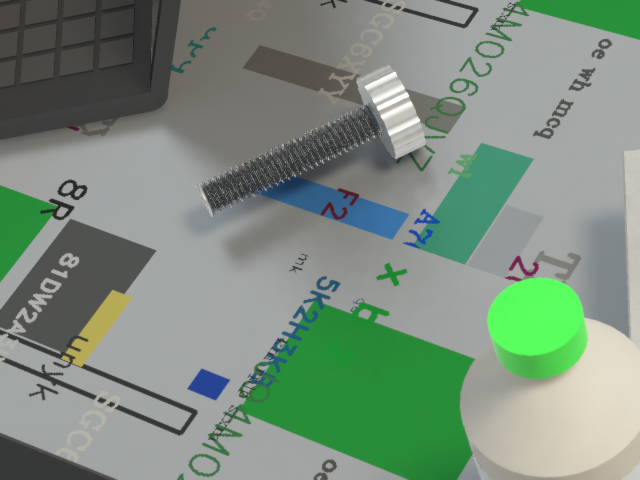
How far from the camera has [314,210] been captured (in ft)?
2.978

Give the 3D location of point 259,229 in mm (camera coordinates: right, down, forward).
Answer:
(-26, -4, 908)

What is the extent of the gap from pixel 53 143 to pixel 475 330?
0.767 feet

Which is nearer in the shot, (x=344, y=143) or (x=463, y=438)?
(x=463, y=438)

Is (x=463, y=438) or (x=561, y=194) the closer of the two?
(x=463, y=438)

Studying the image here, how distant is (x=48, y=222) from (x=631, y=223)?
274 millimetres

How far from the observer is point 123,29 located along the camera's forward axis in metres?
0.986

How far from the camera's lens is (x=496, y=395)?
0.682 meters

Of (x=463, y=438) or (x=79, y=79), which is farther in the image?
(x=79, y=79)

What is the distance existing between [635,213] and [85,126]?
28.4 centimetres

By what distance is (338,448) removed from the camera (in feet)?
2.720

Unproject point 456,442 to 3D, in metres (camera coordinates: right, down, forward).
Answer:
(0.053, 0.078, 0.818)

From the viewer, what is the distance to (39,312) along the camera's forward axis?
2.980 feet

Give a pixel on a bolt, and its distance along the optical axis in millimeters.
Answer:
[328,140], 897 millimeters

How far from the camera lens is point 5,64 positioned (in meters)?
0.990

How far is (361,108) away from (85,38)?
0.142m

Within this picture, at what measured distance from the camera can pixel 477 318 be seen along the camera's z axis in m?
0.852

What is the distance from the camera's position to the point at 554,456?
678 mm
